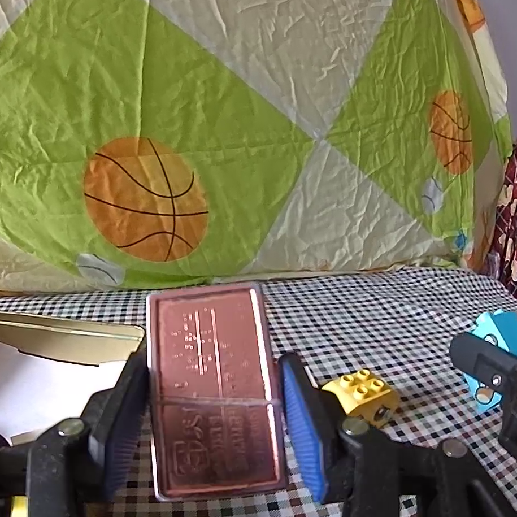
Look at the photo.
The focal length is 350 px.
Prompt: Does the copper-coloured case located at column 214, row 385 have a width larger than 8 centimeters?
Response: no

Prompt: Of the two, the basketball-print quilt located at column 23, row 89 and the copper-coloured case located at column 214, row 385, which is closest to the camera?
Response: The copper-coloured case is closer to the camera.

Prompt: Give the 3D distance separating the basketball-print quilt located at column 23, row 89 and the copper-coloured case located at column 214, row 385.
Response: Straight line: 401 millimeters.

